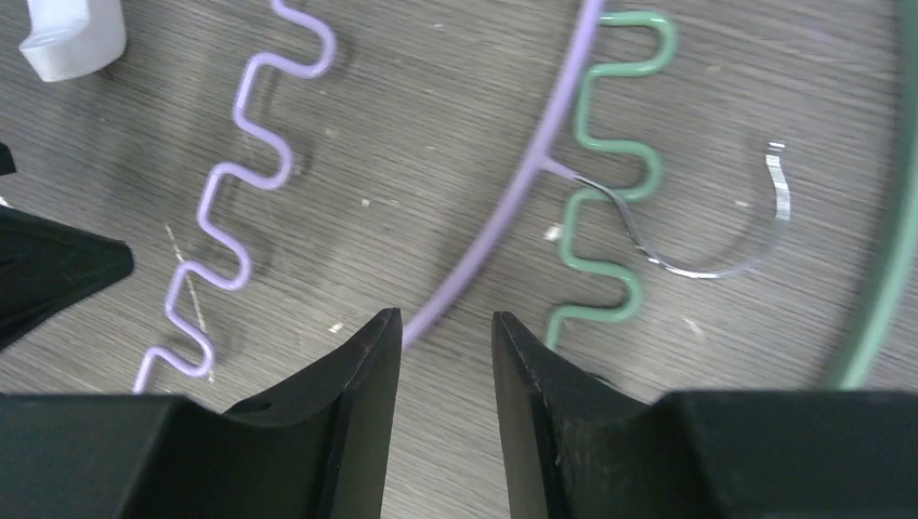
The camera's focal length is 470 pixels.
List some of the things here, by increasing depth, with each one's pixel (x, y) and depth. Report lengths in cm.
1. green wavy plastic strip: [664, 27]; 17.2 cm
2. purple plastic hanger: [537, 158]; 18.3 cm
3. purple wavy plastic strip: [536, 159]; 18.3 cm
4. purple plastic hanger: [536, 159]; 18.3 cm
5. white plastic object: [68, 39]; 19.1 cm

